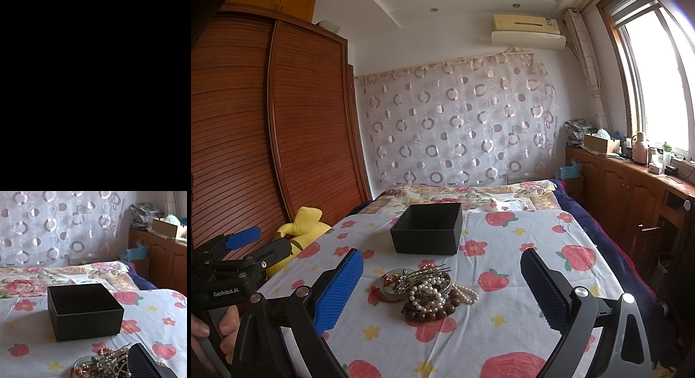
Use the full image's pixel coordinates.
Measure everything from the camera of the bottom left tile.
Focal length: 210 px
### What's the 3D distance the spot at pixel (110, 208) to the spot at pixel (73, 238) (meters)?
0.563 meters

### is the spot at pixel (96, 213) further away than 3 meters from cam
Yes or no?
no

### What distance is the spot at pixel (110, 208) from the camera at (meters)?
2.259 meters

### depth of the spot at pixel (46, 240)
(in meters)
2.175 meters

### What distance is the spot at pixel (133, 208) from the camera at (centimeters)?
234.2 centimeters

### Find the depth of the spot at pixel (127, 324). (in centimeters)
43.8 centimeters

